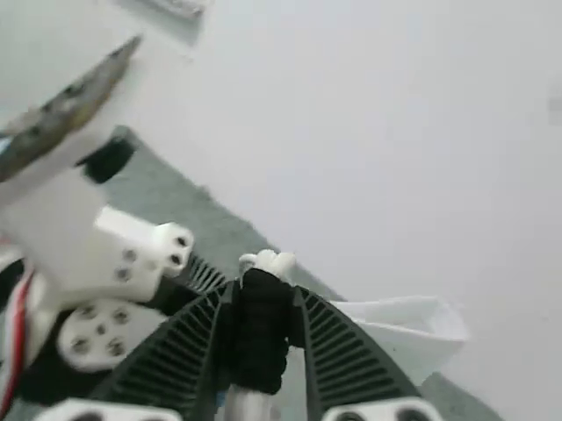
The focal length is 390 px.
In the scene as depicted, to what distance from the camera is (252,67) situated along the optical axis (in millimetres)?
625

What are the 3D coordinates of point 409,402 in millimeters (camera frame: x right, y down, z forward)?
(23, 37, 76)

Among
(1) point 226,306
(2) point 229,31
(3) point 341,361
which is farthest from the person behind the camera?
(2) point 229,31

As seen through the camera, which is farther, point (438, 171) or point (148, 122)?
point (148, 122)

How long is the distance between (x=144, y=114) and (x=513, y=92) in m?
0.61

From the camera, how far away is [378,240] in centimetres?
55.6

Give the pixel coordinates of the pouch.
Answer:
(399, 320)

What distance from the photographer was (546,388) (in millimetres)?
473

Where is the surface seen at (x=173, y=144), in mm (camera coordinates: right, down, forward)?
(-212, -123, 728)

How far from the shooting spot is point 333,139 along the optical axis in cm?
57.3

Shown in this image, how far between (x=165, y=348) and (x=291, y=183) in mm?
527

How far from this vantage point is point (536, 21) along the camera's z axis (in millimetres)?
431

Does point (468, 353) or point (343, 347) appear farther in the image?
point (468, 353)

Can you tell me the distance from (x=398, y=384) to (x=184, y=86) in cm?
69.3

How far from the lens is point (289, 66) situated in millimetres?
593

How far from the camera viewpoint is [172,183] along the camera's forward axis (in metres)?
0.66

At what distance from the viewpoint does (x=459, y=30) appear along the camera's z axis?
1.554 feet

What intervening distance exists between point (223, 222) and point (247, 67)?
249mm
